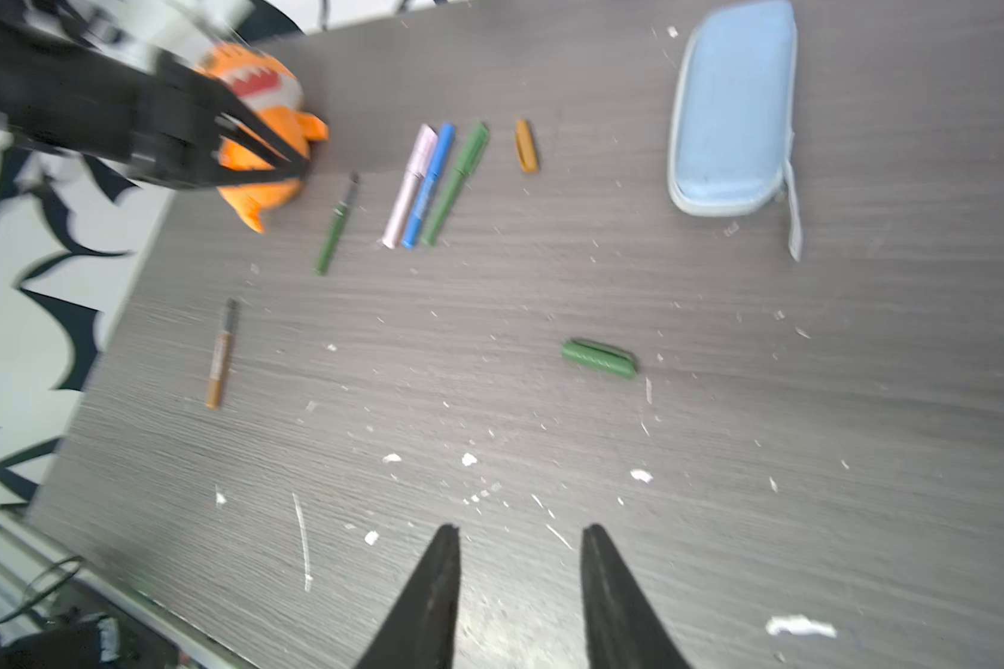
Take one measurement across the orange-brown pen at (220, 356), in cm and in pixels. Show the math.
Actual span ~ 12.2 cm
Opposite edges: (211, 408), (232, 299)
Apparent span = sqrt((232 - 211)**2 + (408 - 299)**2) = 111 px
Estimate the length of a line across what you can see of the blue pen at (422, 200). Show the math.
Actual span ~ 14.1 cm
Opposite edges: (406, 247), (450, 124)
Apparent span = sqrt((450 - 406)**2 + (247 - 124)**2) = 131 px
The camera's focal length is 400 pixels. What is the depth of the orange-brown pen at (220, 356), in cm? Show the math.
Depth = focal length * actual span / apparent span = 400 * 12.2 / 111 = 44.0 cm
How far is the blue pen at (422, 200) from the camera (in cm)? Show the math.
Depth = focal length * actual span / apparent span = 400 * 14.1 / 131 = 43.1 cm
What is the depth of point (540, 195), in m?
0.388
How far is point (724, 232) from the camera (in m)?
0.317
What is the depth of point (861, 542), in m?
0.236
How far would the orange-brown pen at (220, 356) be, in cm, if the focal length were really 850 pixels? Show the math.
Depth = focal length * actual span / apparent span = 850 * 12.2 / 111 = 93.4 cm
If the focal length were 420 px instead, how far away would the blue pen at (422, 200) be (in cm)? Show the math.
Depth = focal length * actual span / apparent span = 420 * 14.1 / 131 = 45.2 cm
